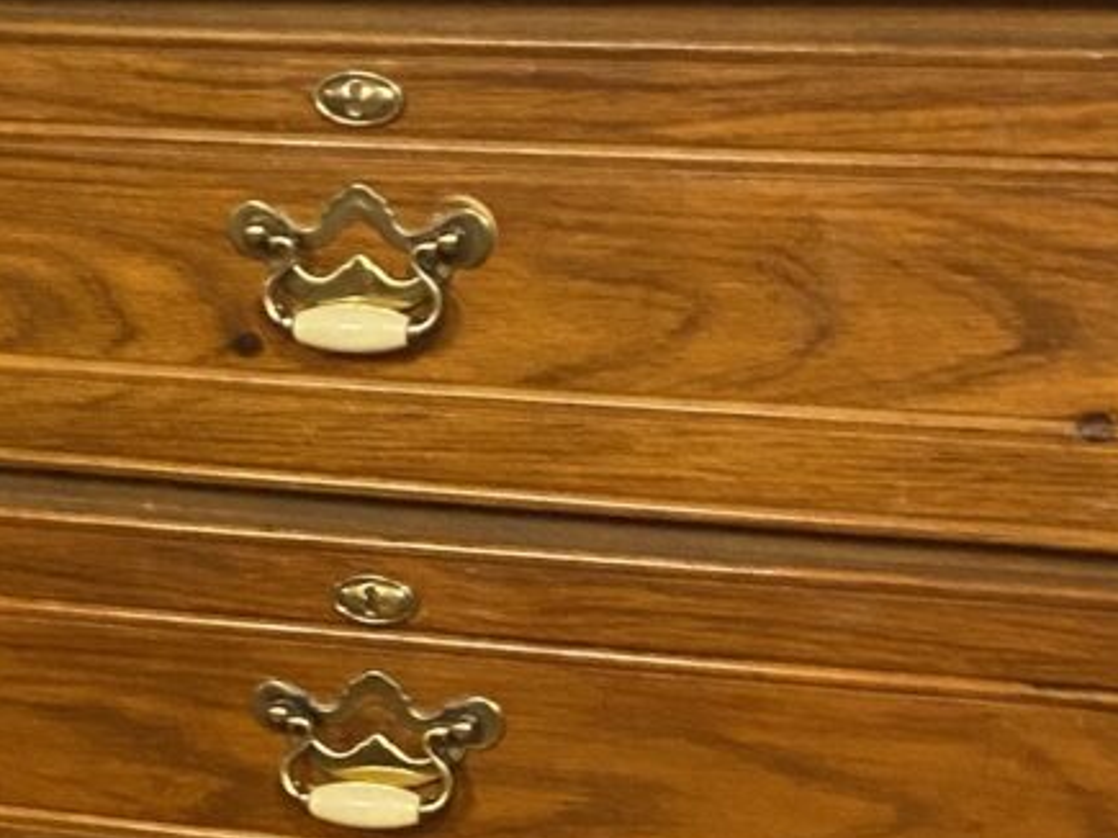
How long does the brass cabinet hardware at <358, 276> measure from end to end?

0.10 metres

how far between the brass cabinet hardware at <358, 276> and the top drawer at <556, 320>

0.09 metres

